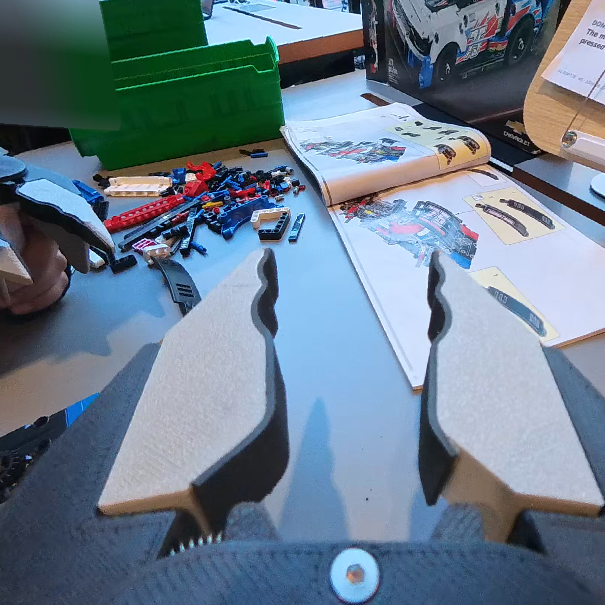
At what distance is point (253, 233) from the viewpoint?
0.430m

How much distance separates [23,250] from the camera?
1.157ft

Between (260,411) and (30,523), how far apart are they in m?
0.035

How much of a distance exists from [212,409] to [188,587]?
0.031 meters

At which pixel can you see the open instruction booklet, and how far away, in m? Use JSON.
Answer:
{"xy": [446, 228], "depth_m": 0.362}

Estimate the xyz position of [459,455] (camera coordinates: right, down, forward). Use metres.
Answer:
(0.027, 0.025, 0.066)

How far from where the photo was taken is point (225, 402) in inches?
3.17

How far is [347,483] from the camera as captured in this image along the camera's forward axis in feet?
0.721

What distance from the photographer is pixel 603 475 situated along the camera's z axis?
60 millimetres

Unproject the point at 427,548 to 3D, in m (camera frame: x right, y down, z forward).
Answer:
(0.017, 0.031, 0.051)

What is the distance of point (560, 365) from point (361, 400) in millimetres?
181

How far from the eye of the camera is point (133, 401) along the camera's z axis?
3.27 inches

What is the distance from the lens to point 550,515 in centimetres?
5.7

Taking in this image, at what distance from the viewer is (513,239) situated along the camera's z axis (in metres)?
0.334

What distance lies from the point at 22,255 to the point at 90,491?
34.6 cm

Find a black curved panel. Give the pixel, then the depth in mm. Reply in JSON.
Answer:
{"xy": [179, 281], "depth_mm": 366}
